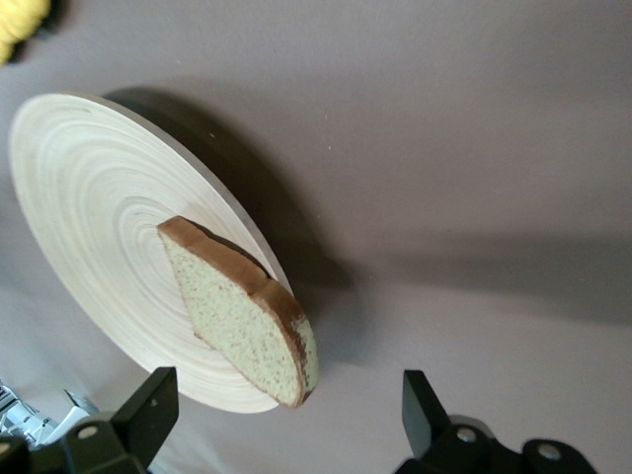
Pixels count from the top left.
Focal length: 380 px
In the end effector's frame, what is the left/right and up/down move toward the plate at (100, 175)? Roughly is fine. 0.16 m to the left, then 0.09 m up
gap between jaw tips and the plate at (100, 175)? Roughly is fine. 0.23 m
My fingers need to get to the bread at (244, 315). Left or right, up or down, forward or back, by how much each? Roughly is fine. 0.03 m to the left, then 0.00 m up, then 0.07 m forward
